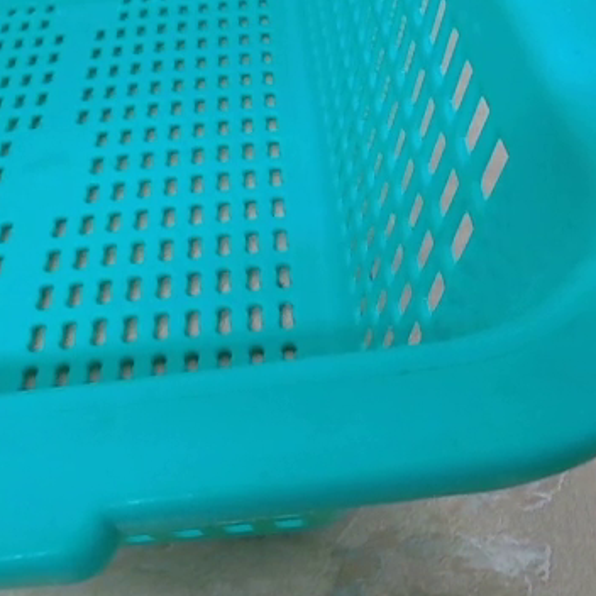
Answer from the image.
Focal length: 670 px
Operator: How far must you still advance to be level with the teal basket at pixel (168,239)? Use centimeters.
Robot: 13.7 centimeters.
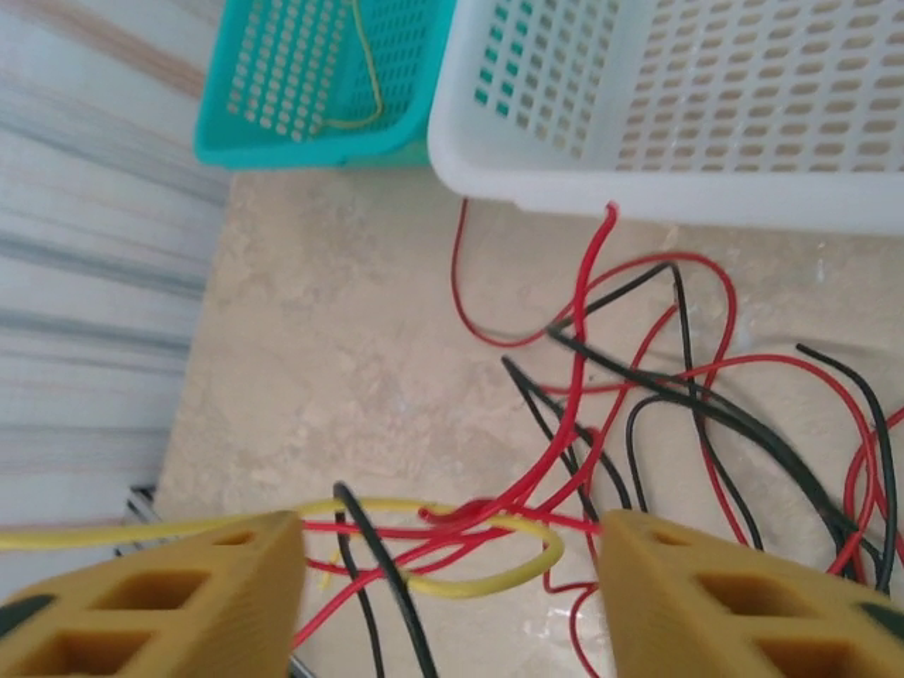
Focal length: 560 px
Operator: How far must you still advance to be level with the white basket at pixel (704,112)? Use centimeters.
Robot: 23.6 centimeters.
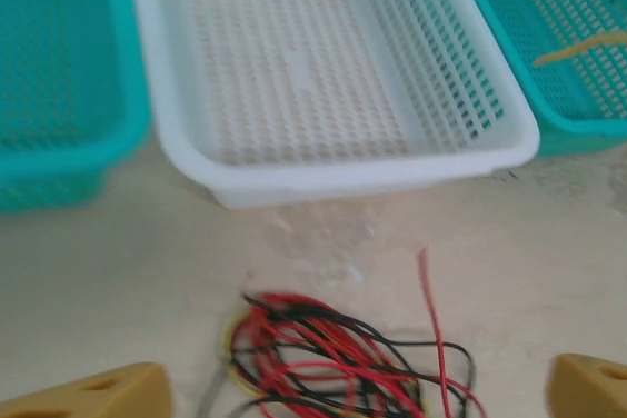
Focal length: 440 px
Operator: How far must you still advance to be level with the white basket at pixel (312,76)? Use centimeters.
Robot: 35.5 centimeters.
